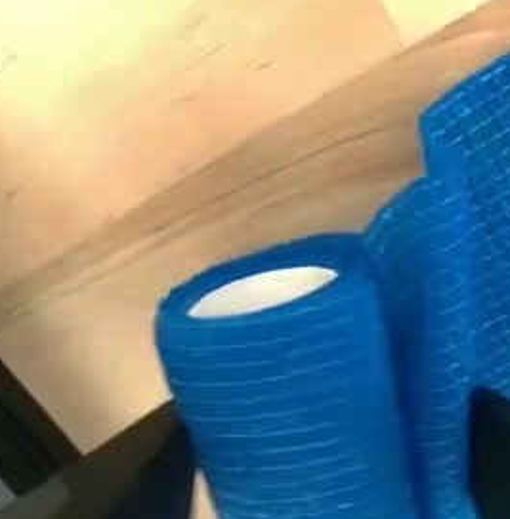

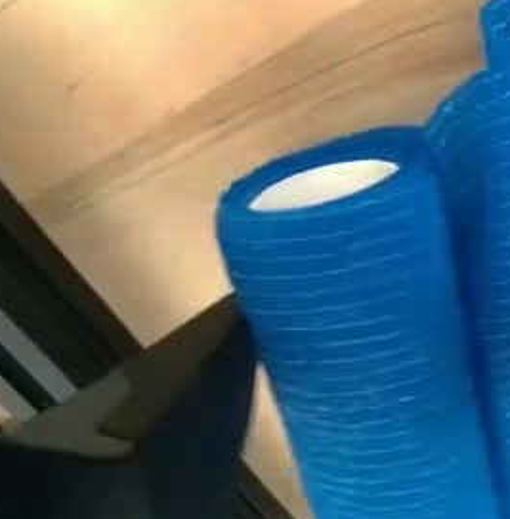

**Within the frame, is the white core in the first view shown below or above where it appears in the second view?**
below

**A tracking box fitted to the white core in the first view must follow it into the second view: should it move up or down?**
up

